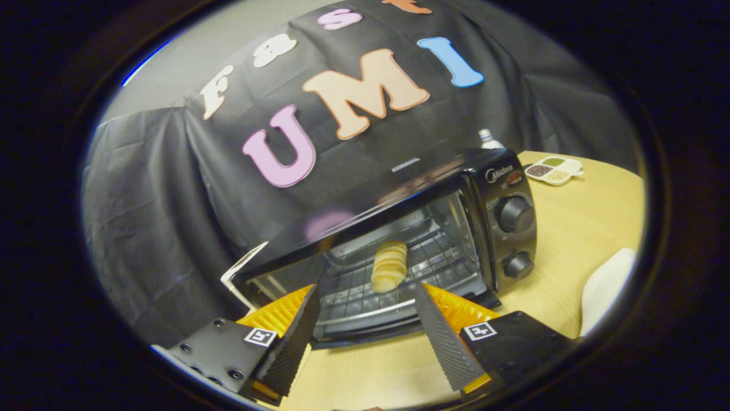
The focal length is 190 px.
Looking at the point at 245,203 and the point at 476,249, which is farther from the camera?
the point at 245,203

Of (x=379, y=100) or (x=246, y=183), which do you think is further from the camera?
(x=246, y=183)

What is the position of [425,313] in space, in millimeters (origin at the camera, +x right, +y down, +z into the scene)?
(40, 82, 104)

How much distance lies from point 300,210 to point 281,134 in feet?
1.128

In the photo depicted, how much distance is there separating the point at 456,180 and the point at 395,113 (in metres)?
0.527

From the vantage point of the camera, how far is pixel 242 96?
1.918 feet

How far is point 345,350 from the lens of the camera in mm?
204

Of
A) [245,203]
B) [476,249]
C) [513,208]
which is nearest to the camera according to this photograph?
[513,208]

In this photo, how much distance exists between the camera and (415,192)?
0.459 feet

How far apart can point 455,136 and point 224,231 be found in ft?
3.549

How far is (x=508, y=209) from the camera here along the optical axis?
12.8 centimetres

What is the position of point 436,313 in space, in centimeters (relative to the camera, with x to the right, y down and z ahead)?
(4.0, 7.0, 8.7)

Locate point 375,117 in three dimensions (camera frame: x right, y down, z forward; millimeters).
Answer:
(34, -328, 563)

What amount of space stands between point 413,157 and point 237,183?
73.9 cm

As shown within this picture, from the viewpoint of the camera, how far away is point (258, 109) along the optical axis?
59.7 cm

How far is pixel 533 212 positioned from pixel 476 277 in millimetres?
121

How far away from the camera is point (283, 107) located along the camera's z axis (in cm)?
58.4

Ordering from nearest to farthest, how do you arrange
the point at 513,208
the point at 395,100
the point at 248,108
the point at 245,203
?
the point at 513,208 → the point at 395,100 → the point at 248,108 → the point at 245,203

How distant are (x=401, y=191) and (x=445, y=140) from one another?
0.528 m

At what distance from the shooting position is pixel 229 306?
0.558 m

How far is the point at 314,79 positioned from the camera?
1.728 feet

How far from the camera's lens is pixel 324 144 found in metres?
0.618

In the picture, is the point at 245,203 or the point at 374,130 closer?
the point at 374,130
